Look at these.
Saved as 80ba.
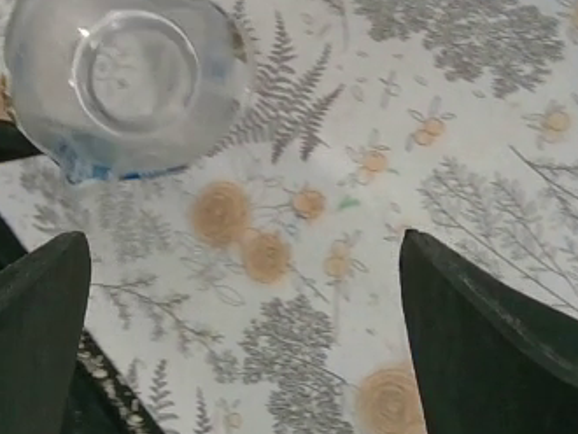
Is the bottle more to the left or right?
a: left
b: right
a
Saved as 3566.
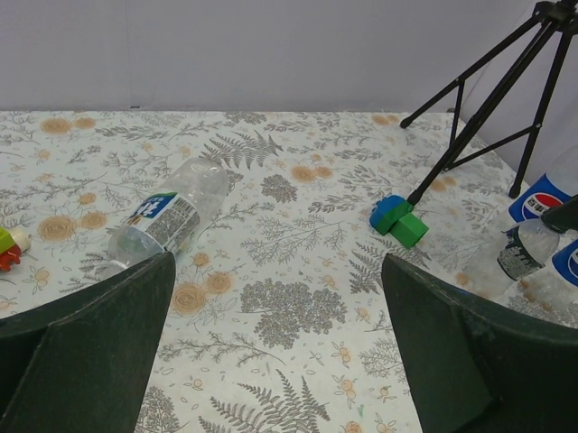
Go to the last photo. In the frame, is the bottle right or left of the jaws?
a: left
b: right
a
